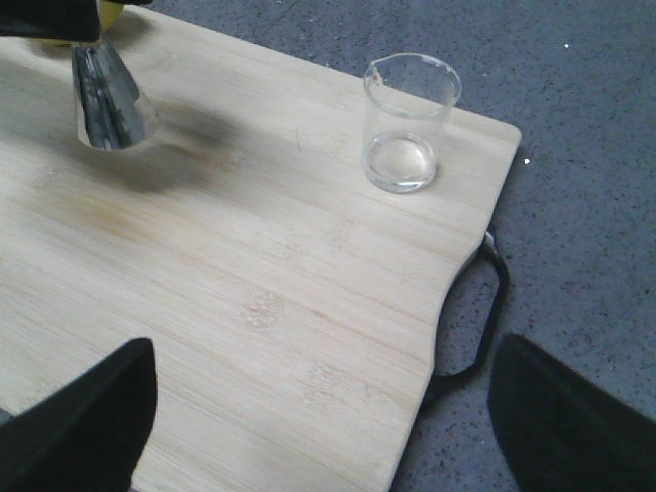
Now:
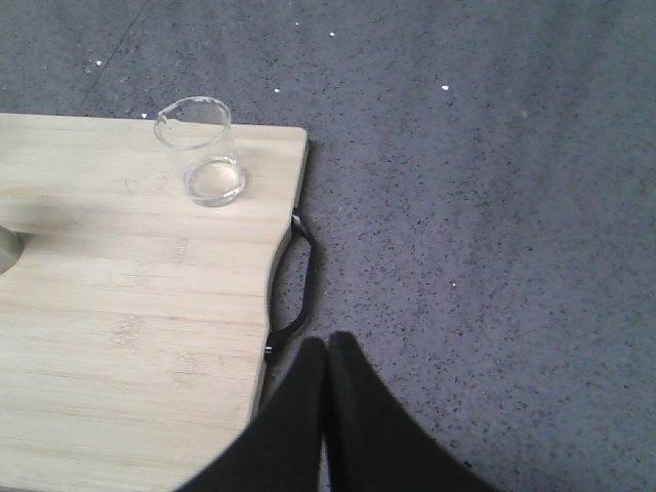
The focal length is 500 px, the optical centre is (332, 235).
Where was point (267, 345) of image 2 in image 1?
[427, 392]
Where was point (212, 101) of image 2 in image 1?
[442, 67]
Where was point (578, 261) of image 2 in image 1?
out of view
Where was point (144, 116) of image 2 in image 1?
[328, 65]
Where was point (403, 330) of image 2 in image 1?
hidden
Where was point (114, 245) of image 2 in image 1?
[268, 202]
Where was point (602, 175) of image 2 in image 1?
out of view
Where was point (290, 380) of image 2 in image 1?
on the gripper
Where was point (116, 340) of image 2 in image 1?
[247, 318]
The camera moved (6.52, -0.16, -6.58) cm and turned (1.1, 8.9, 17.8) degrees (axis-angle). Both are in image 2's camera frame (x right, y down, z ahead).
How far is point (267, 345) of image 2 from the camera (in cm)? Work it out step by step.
Same point in image 1: (427, 392)
Lens distortion: small
Without the rotation = (427, 392) rotated by (-1.1, -8.9, -17.8) degrees = (394, 374)
Shift in x = 394 − 267 = 127 px
Pixels from centre = 394 − 332 = 62 px
Depth = (focal length × move right − pixels from centre × move ahead) ÷ shift = (500 × 6.52 − 62 × (-6.58)) ÷ 127 = (3260 − (-407.96)) ÷ 127 = 3667.96 ÷ 127 = 28.9 cm
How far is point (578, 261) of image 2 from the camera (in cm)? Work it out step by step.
Same point in image 1: out of view, so can't triangulate
Depth by eye ≈ 33.6 cm
